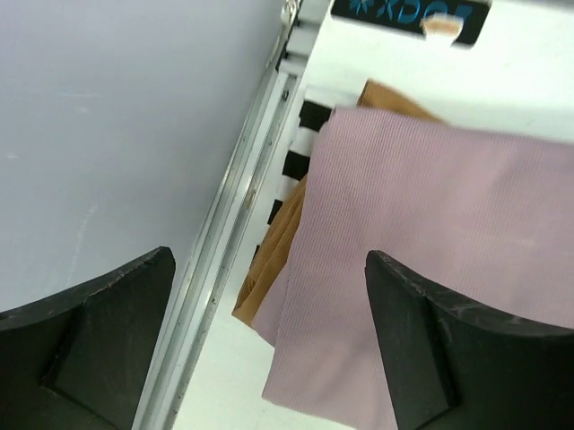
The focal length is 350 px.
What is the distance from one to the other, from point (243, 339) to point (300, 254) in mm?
120

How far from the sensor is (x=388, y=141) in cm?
21.8

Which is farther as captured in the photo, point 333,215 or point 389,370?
point 333,215

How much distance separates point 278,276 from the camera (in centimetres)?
22.6

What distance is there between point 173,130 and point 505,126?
0.23m

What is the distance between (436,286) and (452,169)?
135mm

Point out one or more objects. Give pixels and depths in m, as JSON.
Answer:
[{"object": "metal rail", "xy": [225, 243], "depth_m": 0.316}]

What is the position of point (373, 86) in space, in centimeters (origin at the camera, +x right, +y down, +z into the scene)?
(6.0, -8.5, 22.5)

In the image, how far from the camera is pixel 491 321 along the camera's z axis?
0.240 feet

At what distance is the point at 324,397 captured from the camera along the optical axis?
0.21m

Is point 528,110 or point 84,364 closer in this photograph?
point 84,364

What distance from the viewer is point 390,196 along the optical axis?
0.22 meters

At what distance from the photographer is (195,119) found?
0.902 ft

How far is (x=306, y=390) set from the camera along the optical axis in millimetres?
207

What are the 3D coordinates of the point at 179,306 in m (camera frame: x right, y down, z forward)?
(-0.095, 0.084, 0.332)

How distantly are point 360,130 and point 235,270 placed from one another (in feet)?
0.51

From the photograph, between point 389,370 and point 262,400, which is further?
point 262,400

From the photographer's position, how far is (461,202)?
0.693ft
